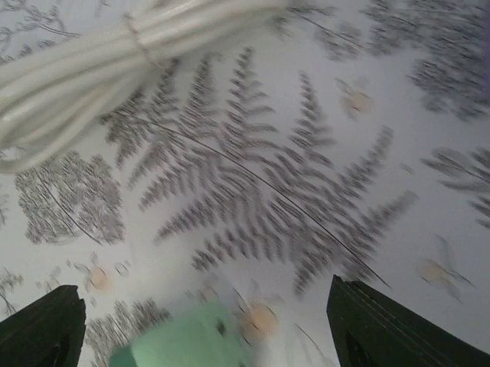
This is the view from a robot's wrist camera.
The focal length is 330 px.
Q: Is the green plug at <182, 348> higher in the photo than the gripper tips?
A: no
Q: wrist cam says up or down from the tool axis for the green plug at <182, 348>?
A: down
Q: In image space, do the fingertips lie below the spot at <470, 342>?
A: no
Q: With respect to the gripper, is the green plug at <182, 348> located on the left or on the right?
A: left
